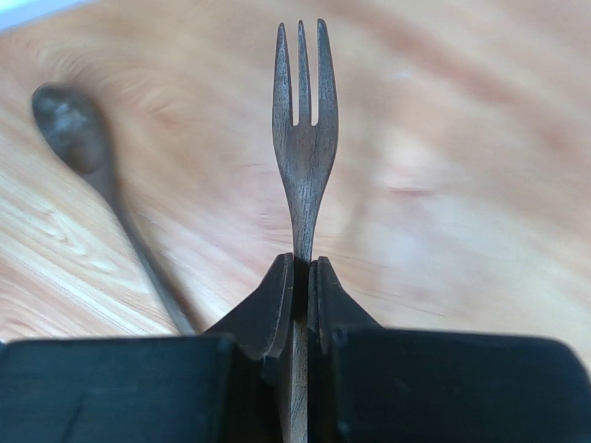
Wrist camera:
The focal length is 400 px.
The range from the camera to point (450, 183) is 0.201 metres.
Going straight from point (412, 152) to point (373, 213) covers 0.037 metres.
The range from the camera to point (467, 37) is 0.192 metres.
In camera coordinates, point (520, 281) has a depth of 0.203 metres.
